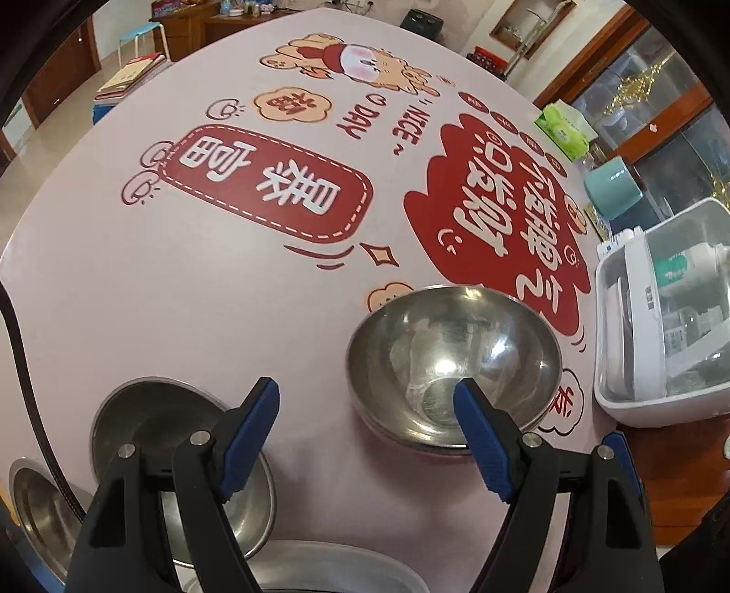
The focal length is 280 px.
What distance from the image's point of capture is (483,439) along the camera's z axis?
83mm

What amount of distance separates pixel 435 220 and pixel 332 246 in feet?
0.349

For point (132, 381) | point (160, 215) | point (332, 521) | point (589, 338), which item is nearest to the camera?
point (132, 381)

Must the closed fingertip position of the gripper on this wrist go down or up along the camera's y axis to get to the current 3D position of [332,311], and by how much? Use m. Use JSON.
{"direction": "up", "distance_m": 0.034}

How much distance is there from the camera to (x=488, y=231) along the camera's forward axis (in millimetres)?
270

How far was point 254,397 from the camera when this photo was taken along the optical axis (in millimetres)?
99

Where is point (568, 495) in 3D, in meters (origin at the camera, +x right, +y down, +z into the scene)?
(0.251, 0.227, 0.216)

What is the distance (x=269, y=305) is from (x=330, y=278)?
49 millimetres

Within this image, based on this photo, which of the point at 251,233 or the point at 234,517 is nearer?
the point at 234,517

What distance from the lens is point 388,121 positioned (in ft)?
0.917

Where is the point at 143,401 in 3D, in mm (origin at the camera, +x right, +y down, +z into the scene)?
(-113, 47, 105)

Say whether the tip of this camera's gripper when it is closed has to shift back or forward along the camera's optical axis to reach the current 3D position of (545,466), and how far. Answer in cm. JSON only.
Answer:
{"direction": "back", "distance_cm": 7.1}

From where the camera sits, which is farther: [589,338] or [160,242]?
[589,338]

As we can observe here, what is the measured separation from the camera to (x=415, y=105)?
1.011ft

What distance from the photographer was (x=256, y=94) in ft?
0.796

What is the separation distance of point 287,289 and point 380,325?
0.243 feet

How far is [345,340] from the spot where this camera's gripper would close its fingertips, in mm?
70

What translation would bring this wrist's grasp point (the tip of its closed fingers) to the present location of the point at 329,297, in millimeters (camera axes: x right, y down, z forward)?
(-24, -44, 72)

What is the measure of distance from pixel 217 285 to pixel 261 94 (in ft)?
0.805

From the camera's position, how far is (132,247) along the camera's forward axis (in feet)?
0.548

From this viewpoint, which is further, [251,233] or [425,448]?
[251,233]

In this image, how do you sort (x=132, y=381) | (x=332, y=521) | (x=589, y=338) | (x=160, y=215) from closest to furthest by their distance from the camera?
(x=132, y=381), (x=332, y=521), (x=160, y=215), (x=589, y=338)

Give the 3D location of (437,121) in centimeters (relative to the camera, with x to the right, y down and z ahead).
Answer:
(10.1, -25.6, 30.9)

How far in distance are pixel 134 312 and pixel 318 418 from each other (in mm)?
158

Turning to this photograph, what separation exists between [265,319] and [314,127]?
8.16 inches

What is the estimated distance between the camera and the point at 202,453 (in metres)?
0.066

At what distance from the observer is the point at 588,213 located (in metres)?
0.376
